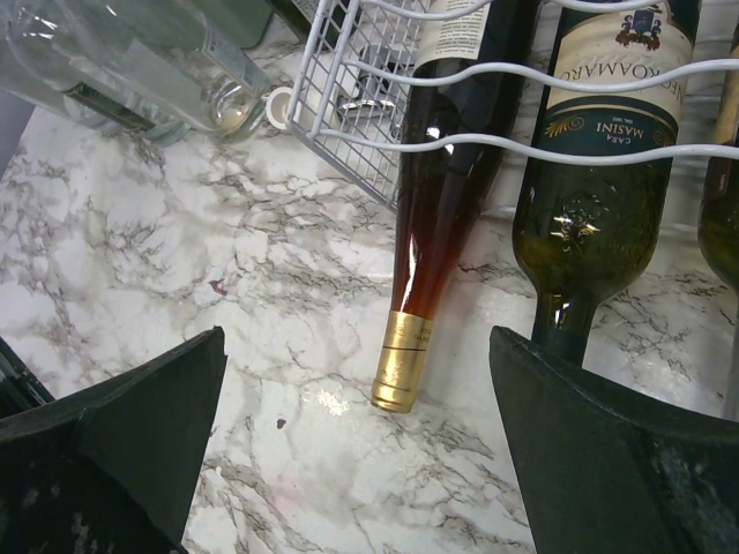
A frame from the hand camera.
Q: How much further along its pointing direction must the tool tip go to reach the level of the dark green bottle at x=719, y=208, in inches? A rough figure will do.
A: 3 inches
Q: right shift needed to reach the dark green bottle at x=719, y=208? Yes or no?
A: yes
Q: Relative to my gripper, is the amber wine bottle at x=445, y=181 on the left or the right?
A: right
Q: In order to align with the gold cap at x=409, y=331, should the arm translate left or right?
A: right
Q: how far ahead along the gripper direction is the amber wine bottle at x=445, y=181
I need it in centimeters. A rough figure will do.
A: 14 centimeters
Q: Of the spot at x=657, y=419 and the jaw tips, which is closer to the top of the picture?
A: the jaw tips
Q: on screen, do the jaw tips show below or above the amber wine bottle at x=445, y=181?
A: below
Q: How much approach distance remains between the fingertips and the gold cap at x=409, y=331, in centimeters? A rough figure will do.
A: 8 centimeters
